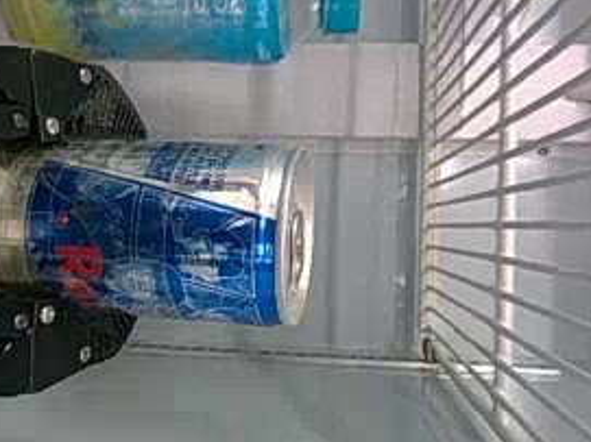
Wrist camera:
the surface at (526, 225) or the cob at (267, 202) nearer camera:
not in the image
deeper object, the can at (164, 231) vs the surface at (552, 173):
surface at (552, 173)
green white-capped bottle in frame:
no
